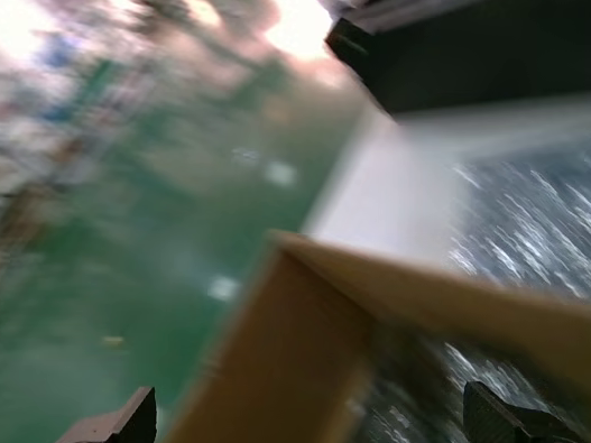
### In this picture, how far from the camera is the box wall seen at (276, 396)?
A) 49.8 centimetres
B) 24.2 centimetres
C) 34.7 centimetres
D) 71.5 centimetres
C

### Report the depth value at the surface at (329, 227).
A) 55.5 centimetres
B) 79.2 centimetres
A

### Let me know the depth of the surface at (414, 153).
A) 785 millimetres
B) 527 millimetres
B

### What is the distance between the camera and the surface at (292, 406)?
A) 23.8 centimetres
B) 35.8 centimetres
B

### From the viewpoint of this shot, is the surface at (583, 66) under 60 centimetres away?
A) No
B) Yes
B

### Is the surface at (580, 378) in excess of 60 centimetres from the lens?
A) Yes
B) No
B

